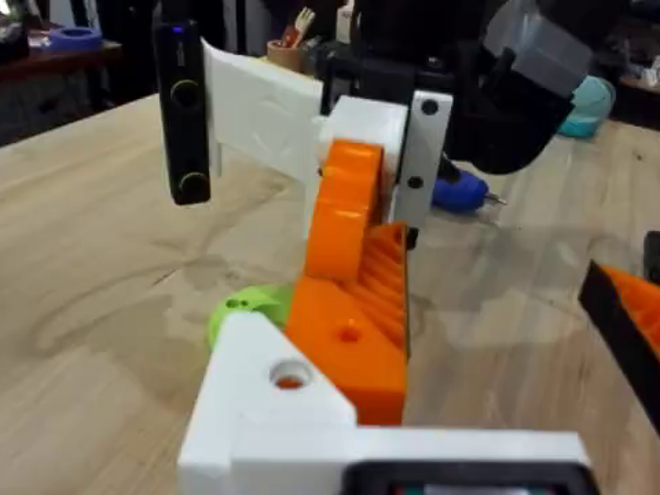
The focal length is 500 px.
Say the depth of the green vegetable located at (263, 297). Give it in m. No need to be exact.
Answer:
approx. 0.37m
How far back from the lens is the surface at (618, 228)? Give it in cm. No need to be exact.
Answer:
approx. 54cm
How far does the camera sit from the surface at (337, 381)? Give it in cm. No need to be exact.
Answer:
approx. 8cm
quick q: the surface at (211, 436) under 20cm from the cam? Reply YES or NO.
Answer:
YES
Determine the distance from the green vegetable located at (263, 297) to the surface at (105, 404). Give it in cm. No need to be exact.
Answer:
approx. 12cm
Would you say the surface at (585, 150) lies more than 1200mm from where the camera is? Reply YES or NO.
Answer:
NO
